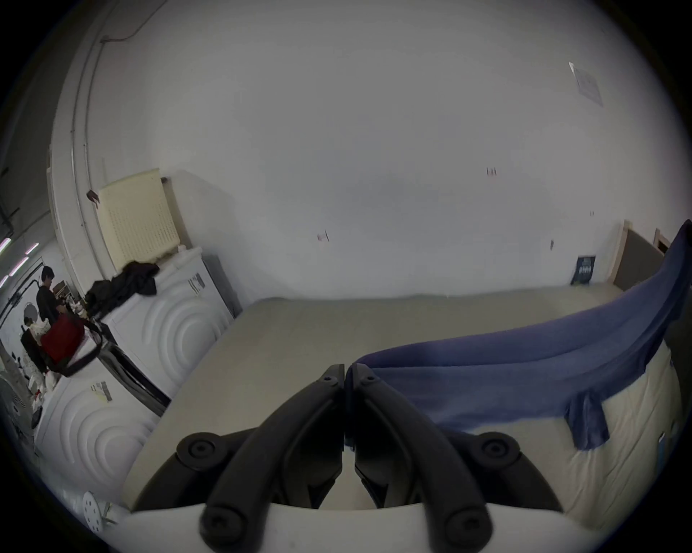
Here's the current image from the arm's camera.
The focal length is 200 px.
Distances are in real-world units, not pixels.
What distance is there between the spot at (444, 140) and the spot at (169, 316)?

1217 mm

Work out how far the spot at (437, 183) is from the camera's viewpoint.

610 mm

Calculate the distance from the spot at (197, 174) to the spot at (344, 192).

722 mm

